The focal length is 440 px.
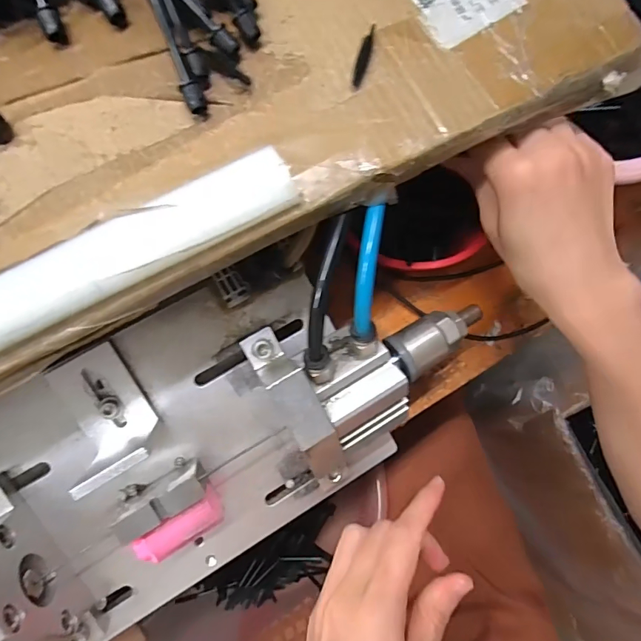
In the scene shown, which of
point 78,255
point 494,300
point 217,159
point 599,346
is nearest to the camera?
point 78,255

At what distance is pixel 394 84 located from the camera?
20.7 centimetres

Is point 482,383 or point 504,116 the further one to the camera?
point 482,383

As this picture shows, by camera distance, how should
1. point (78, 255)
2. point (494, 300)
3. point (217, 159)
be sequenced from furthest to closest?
1. point (494, 300)
2. point (217, 159)
3. point (78, 255)

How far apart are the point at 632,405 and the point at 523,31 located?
0.713ft

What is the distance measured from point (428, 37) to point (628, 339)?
18.9 centimetres

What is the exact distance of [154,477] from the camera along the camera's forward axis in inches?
10.38

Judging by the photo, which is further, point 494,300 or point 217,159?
point 494,300

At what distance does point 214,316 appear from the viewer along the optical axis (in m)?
0.27

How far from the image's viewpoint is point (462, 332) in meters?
0.26

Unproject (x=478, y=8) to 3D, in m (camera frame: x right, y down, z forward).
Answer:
(0.079, -0.156, 0.220)

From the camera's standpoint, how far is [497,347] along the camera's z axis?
33.3cm

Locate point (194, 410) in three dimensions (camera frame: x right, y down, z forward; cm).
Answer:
(-7.8, 5.6, 27.2)

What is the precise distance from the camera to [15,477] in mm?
250

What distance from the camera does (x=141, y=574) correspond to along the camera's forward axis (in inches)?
10.64

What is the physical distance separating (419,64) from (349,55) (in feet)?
0.11

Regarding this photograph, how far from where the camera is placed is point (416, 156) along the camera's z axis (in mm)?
202

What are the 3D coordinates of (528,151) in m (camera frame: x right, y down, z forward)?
(0.106, -0.087, 0.225)

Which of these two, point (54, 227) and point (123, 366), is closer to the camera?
point (54, 227)

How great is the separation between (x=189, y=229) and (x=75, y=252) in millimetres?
44

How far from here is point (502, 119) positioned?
0.691ft

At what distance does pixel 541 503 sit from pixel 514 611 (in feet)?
1.12

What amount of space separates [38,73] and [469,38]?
0.20 metres
